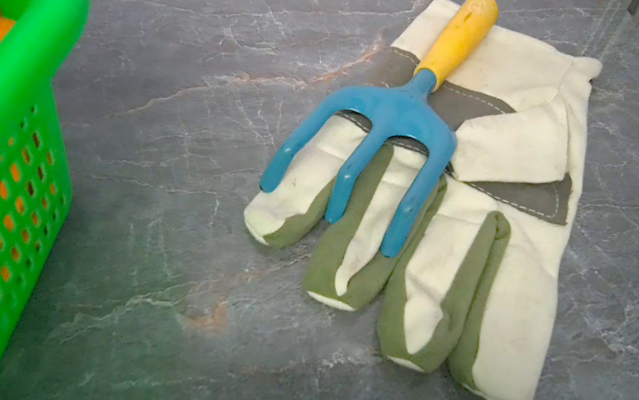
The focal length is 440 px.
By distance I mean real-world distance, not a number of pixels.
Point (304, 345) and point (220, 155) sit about 10.6 centimeters from each other.
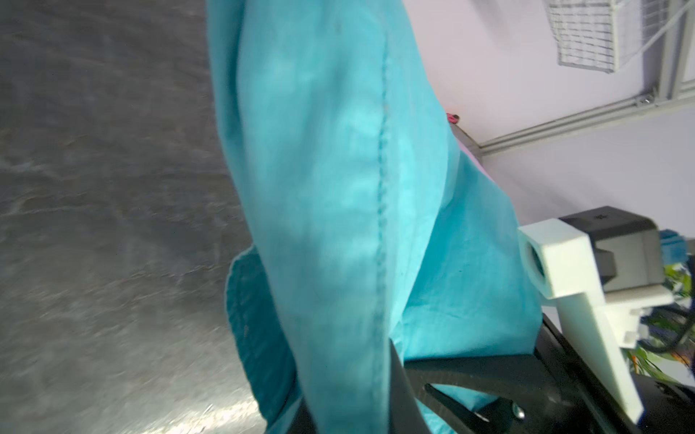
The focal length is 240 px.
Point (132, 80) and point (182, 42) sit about 6.6 centimeters from each other.
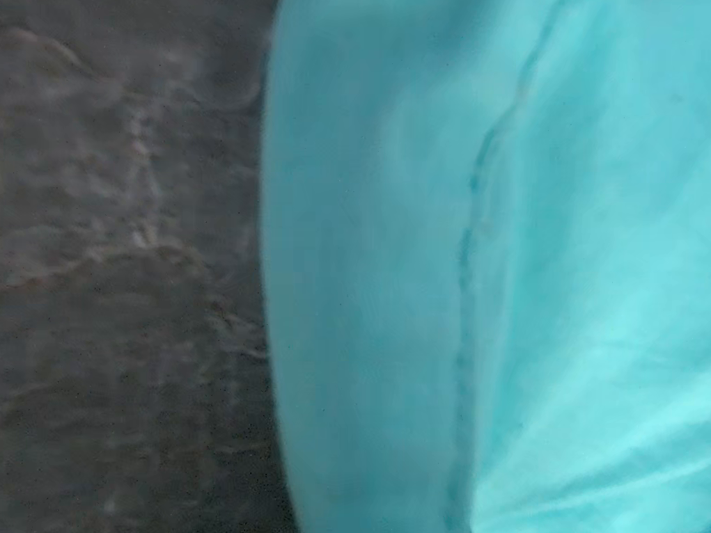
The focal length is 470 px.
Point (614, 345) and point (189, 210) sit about 8.2 centimeters from each other.
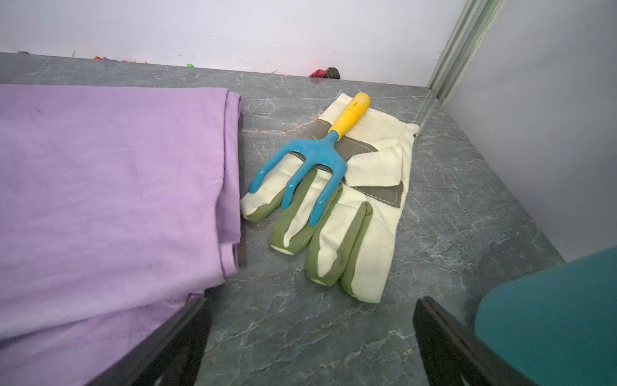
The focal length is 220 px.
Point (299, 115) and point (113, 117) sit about 20.5 centimeters from each other.
